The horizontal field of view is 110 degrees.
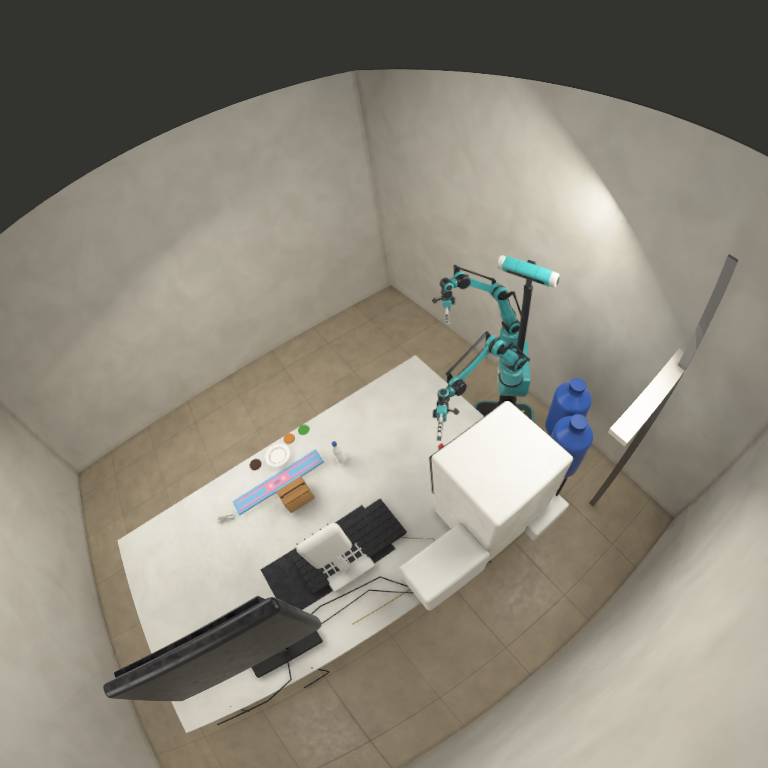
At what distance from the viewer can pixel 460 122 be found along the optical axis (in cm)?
256.0

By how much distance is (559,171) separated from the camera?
2.139m

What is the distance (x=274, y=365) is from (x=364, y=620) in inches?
125.53

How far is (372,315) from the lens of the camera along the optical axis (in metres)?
4.856

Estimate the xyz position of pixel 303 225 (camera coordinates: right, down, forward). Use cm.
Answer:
(-85.5, -168.4, 395.2)

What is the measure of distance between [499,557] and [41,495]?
4.373m

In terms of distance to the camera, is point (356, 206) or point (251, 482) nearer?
point (251, 482)

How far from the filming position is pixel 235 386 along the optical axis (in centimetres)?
440.7

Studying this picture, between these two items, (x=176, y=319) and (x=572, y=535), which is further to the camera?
(x=176, y=319)

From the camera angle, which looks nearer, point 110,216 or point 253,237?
point 110,216

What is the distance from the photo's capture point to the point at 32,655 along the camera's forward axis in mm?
1559

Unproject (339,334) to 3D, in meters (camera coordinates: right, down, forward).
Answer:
(-0.531, -0.591, 4.714)

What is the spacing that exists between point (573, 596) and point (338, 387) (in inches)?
118.09

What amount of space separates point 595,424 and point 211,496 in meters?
3.195

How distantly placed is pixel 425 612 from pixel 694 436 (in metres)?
2.344

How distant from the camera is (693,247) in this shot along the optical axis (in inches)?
64.08

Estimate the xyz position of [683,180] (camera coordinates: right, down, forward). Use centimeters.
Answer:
(155.2, -105.5, 146.5)

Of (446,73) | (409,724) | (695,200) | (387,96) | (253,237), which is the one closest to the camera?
(695,200)

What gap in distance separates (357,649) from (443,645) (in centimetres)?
63.5

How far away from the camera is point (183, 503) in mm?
2659

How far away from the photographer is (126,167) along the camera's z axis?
2.535 meters

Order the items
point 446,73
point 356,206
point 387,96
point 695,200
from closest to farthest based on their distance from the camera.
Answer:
point 695,200 < point 446,73 < point 387,96 < point 356,206

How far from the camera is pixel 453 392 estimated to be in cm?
214.9
